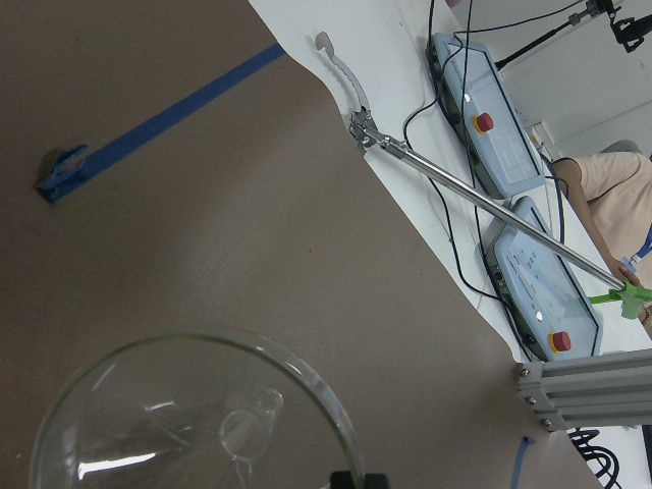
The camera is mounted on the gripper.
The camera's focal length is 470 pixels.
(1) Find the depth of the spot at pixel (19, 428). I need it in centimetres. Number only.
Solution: 18.6
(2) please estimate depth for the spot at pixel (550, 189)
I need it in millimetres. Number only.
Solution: 981
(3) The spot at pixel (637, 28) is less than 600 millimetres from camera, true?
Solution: No
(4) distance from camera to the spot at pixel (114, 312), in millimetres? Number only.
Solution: 224
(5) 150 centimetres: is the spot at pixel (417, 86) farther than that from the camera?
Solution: No
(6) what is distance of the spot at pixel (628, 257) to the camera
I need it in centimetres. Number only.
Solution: 128.1
